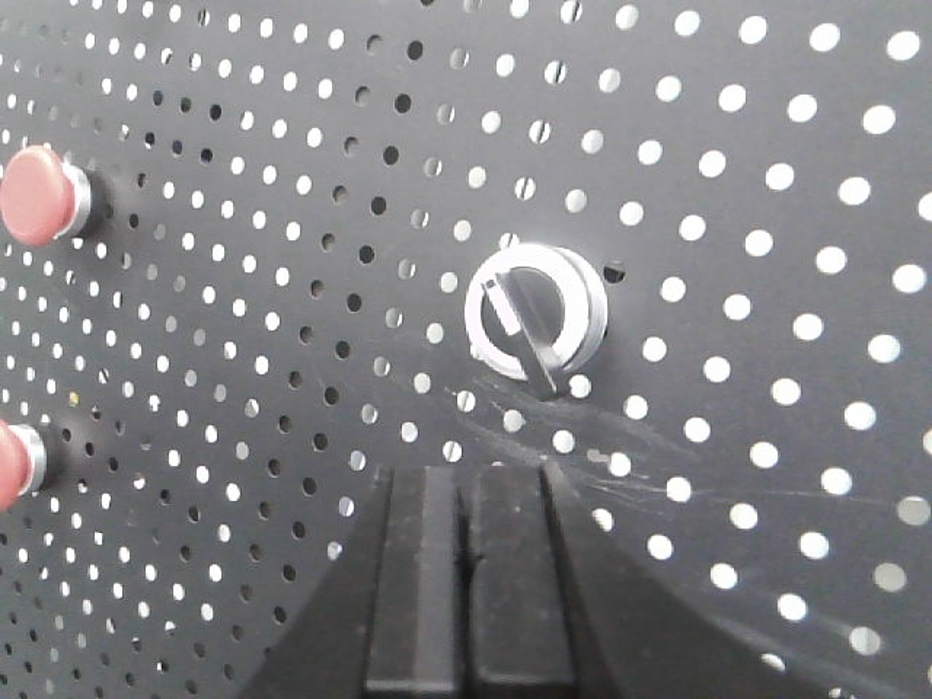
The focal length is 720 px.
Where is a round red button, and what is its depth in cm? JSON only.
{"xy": [37, 190], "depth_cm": 27.7}
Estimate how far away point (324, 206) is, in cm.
24.5
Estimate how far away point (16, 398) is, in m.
0.334
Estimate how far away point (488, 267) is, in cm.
19.3
